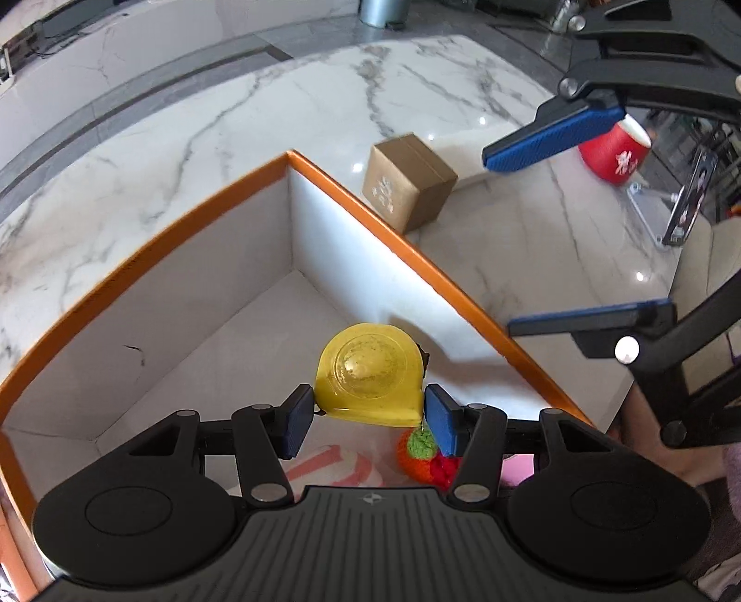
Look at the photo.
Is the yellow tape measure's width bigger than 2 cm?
yes
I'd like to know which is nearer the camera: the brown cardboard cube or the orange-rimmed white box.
the orange-rimmed white box
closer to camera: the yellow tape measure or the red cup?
the yellow tape measure
